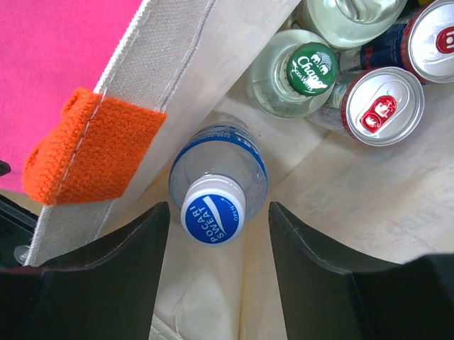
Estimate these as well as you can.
Lining my fingers up with the bright pink cloth seen at (59,44) takes a sideways move of 16.3 centimeters to the left.
Moving straight along its axis, the tool tip reaches the level of the bright pink cloth seen at (59,44) after 19.6 centimeters.
The Pocari Sweat bottle seen at (218,180) sits 2.1 centimeters from the gripper's fingertips.
